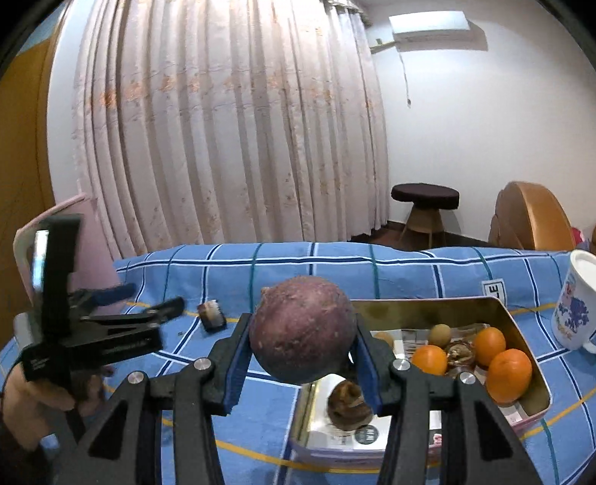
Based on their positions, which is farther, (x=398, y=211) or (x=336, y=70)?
(x=398, y=211)

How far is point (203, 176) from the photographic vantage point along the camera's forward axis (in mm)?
1019

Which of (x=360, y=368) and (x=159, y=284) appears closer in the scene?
(x=360, y=368)

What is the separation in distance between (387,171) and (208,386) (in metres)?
2.49

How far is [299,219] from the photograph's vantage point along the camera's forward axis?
138.6cm

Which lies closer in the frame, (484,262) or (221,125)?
(484,262)

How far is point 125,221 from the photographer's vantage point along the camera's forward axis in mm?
752

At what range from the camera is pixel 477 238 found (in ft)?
6.11

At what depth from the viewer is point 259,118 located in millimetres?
1153

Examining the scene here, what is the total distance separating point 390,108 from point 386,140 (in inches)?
14.16

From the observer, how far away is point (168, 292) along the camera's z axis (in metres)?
0.32

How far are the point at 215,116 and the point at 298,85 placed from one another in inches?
23.48

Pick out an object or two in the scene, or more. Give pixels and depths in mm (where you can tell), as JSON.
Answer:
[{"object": "blue checked bench", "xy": [411, 273], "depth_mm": 244}, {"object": "round purple-brown fruit", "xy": [302, 330], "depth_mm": 79}, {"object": "open tin box", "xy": [523, 341]}, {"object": "printed mug", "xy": [577, 307]}, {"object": "kiwi-like brown fruit", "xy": [440, 334], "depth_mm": 181}]

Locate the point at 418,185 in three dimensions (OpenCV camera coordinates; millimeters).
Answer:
(1079, -523, 1864)

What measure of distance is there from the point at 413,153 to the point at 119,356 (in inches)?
99.23

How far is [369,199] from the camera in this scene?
6.802 feet

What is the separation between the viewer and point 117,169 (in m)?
0.69

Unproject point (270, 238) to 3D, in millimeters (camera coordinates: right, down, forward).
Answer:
(-161, -24, 1373)
